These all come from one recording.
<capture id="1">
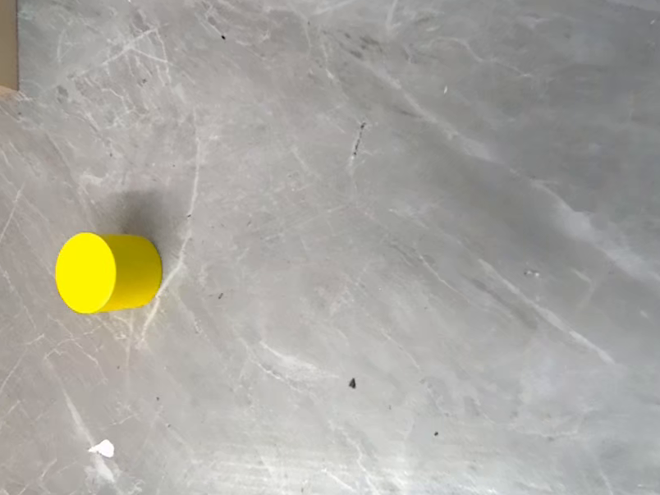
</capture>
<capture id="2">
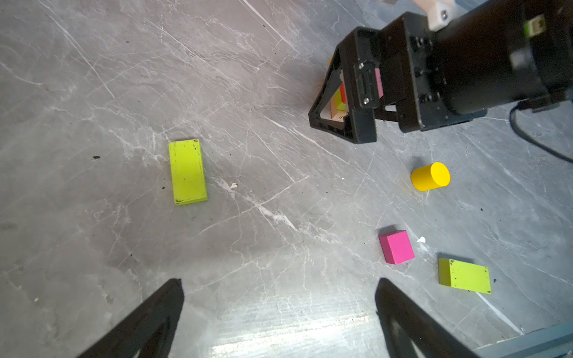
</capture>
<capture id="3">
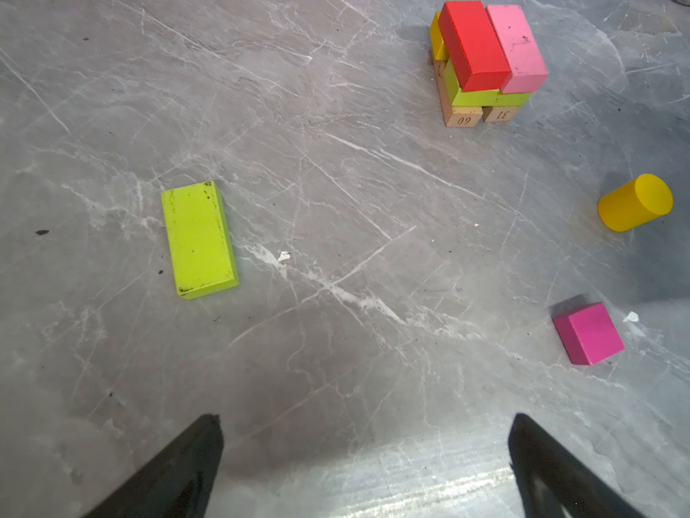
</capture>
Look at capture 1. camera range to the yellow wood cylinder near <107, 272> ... 21.5 cm
